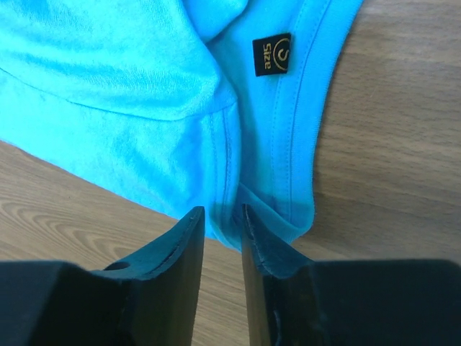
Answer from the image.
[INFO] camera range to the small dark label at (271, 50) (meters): 0.13
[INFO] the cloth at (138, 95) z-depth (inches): 6
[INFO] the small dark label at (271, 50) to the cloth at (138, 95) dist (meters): 0.07
